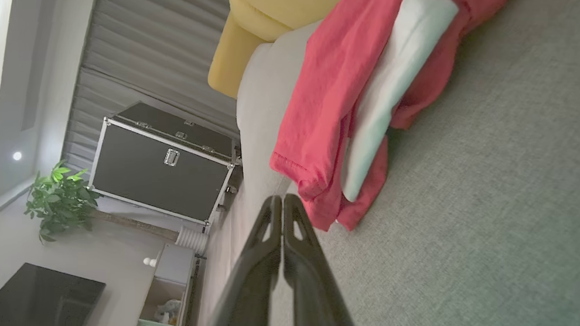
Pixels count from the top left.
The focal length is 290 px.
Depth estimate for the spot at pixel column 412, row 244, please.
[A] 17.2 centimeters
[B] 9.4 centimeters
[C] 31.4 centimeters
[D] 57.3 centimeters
[A] 17.2 centimeters
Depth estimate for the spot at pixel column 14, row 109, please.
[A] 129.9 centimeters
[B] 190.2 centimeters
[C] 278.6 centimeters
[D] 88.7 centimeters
[C] 278.6 centimeters
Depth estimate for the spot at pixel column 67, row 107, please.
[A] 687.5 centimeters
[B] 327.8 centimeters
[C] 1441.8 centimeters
[B] 327.8 centimeters
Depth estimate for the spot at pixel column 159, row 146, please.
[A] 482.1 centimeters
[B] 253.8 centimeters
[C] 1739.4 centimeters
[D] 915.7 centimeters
[B] 253.8 centimeters
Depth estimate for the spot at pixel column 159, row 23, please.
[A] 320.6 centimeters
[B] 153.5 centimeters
[A] 320.6 centimeters
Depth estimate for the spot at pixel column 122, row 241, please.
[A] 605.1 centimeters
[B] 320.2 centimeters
[B] 320.2 centimeters
